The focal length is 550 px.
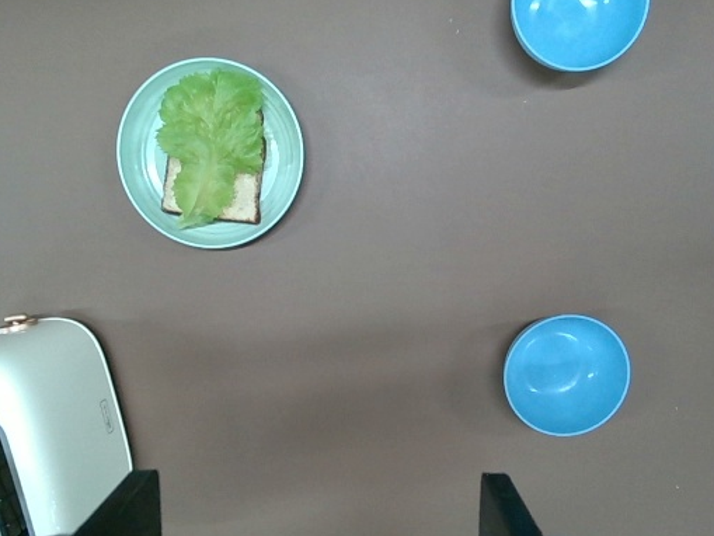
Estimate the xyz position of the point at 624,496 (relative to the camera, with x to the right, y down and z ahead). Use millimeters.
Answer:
(320, 272, 638)

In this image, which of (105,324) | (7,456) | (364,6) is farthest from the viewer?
(105,324)

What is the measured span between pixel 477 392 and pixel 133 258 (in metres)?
0.42

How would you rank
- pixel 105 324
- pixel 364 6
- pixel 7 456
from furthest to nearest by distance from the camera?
pixel 105 324
pixel 364 6
pixel 7 456

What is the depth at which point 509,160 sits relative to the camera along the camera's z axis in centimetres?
59.6

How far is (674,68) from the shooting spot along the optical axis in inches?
22.95

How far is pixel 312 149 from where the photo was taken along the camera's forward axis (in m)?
0.60

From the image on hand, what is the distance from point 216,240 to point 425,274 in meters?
0.23

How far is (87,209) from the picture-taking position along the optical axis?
1.985 feet

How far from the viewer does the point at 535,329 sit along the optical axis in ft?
1.95

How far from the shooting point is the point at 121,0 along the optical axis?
580 millimetres

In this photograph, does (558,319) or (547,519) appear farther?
(547,519)

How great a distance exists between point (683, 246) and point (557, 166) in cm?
17.0

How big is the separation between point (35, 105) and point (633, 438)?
77.5cm

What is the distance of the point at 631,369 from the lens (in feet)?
2.04

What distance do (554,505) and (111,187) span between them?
2.075 ft

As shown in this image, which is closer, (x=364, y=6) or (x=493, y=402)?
(x=364, y=6)

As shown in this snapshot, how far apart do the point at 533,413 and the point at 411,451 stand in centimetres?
14.7

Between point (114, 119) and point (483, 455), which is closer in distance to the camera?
point (114, 119)

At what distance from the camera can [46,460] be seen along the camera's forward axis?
48.0 centimetres

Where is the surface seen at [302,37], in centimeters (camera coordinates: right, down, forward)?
(-5.8, -24.6, 58.3)

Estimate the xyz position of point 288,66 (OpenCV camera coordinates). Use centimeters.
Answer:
(-7.4, -21.6, 58.6)

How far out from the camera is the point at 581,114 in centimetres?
58.9
